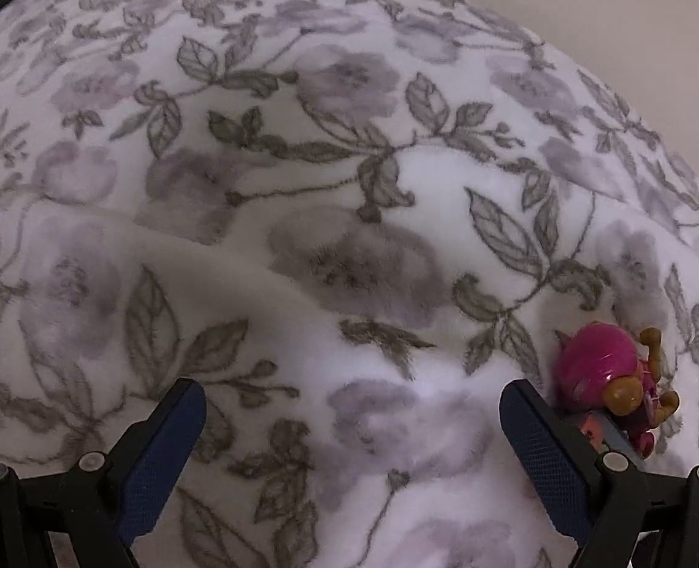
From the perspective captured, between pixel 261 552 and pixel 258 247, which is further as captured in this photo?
pixel 258 247

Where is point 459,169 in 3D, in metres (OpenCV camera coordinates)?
(0.057, -0.059, 0.184)

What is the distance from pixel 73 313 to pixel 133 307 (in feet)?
0.11

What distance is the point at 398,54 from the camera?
0.21 meters

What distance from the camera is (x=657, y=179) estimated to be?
214 mm

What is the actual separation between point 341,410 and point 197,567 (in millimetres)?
91

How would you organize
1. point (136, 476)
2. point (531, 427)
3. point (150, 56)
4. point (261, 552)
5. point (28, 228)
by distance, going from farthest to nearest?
point (150, 56) > point (28, 228) > point (261, 552) > point (531, 427) > point (136, 476)

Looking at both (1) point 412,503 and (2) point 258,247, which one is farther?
(2) point 258,247

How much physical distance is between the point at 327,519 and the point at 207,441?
0.180 feet

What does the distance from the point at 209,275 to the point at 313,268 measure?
43mm

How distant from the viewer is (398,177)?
0.18 meters

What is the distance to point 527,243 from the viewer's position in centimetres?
17.5

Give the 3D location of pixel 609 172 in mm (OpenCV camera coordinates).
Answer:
(178, -76, 205)

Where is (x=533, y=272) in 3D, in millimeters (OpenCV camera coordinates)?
(90, -5, 170)

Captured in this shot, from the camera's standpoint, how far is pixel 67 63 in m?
0.19

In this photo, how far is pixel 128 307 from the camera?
0.14m

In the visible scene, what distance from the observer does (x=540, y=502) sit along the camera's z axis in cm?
13.3

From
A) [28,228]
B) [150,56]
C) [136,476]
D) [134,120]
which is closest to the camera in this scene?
[136,476]

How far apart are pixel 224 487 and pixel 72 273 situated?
115 millimetres

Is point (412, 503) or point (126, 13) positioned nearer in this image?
point (412, 503)

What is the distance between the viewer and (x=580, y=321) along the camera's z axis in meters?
0.16

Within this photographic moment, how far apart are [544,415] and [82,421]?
17.0 cm

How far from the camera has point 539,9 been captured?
0.787 feet
